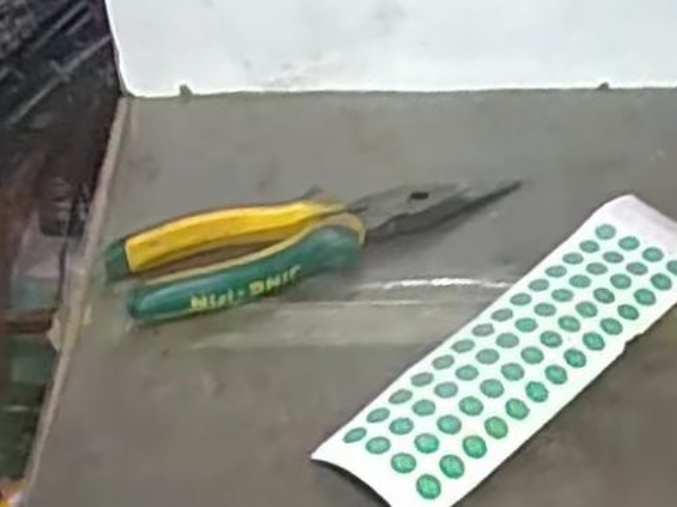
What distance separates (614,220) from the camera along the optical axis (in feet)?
1.675

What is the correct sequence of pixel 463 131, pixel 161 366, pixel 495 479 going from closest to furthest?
1. pixel 495 479
2. pixel 161 366
3. pixel 463 131

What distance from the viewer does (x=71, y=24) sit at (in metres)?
0.605

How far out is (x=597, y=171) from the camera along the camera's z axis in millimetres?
553

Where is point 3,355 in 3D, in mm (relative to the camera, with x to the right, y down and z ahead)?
(-462, 141, 1518)

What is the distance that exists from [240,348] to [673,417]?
0.183m

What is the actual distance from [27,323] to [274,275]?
98.6 centimetres

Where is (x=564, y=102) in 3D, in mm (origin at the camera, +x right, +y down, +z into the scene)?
(128, -86, 602)

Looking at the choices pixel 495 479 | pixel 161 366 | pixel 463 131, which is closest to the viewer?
pixel 495 479

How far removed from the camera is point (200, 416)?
44.0 cm

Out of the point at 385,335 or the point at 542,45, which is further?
the point at 542,45

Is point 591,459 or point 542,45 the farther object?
point 542,45

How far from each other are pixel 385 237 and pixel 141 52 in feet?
0.608

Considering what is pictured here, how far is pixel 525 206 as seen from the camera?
52.9cm

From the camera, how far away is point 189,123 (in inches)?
23.37

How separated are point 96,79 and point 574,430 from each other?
34.7 cm

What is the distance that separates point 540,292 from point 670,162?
147mm

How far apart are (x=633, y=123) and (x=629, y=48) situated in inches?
1.68

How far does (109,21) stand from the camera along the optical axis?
58.1 cm

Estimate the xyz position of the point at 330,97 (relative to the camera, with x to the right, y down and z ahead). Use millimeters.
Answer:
(-4, -88, 604)

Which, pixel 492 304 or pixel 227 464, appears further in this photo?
pixel 492 304

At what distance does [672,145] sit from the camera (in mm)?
580

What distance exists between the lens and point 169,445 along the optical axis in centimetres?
42.8
